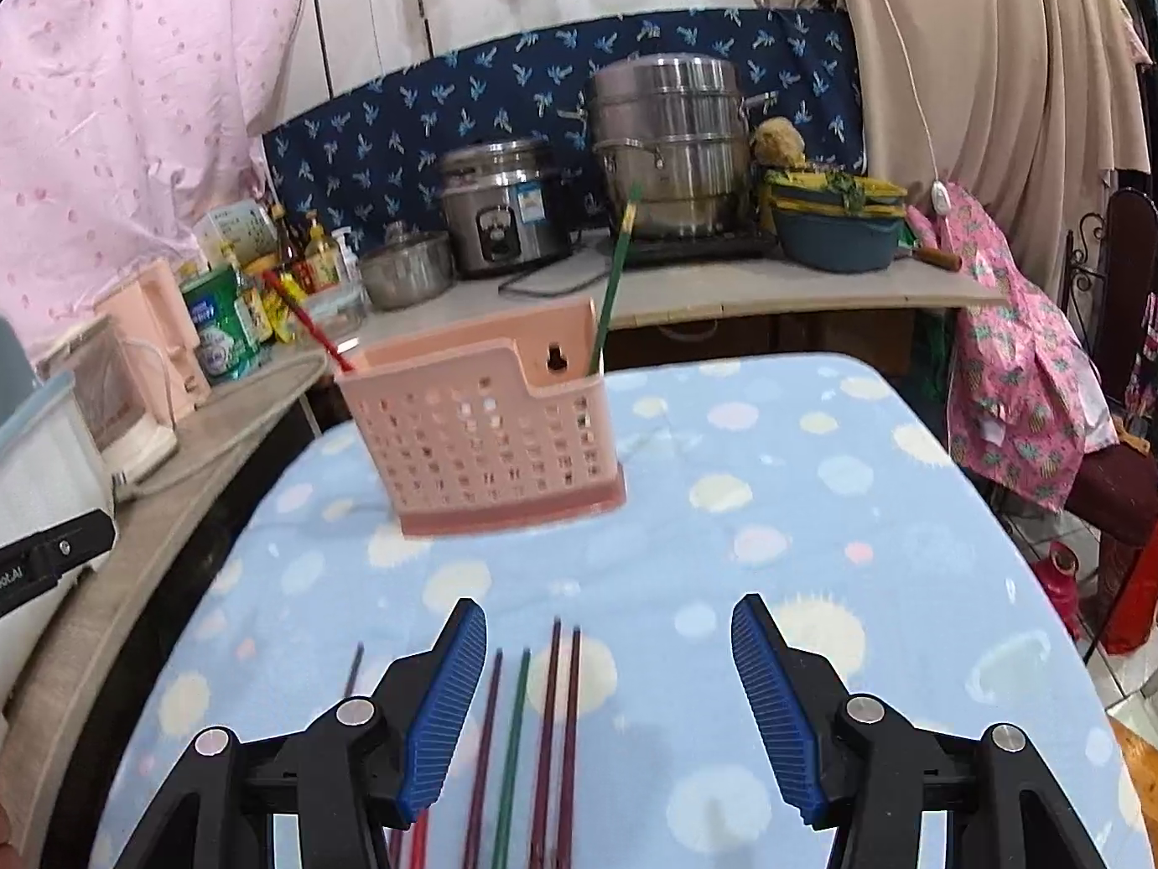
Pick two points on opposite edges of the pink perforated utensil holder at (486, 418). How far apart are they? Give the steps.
True span ≈ 15.7 cm
Edge pixels: (461, 323), (504, 528)
Span in pixels = √((504 − 461)² + (528 − 323)²) = 209 px
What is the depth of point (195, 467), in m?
0.439
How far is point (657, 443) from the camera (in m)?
0.452
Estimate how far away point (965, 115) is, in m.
0.738
